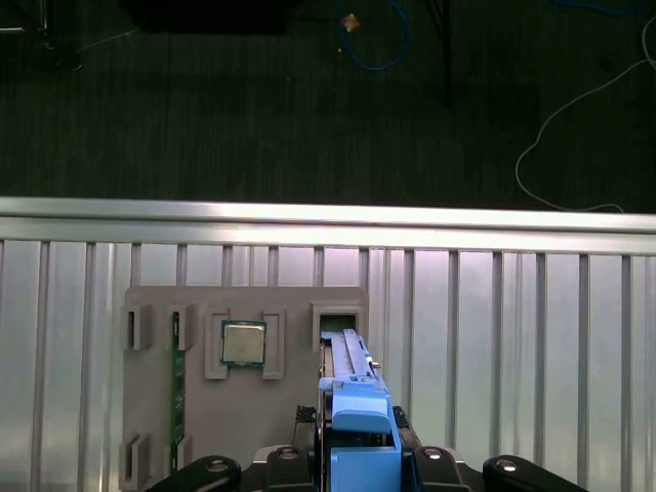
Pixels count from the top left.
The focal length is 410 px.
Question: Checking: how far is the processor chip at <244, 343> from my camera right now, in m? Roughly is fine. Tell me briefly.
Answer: It's roughly 0.33 metres from the lens.

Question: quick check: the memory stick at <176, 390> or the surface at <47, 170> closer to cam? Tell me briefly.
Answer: Pretty sure it's the memory stick at <176, 390>.

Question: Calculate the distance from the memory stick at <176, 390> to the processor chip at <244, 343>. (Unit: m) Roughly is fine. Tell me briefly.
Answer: Around 0.07 metres.

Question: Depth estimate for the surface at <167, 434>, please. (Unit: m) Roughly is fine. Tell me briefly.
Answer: Estimated at 0.34 metres.

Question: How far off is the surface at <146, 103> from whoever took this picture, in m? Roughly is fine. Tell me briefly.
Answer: Depth: 1.17 metres.

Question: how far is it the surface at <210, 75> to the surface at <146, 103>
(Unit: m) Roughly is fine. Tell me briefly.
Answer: About 0.20 metres.

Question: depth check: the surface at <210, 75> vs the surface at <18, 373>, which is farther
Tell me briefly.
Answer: I think the surface at <210, 75>.

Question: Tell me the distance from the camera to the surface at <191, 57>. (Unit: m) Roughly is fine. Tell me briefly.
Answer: Depth: 1.17 metres.

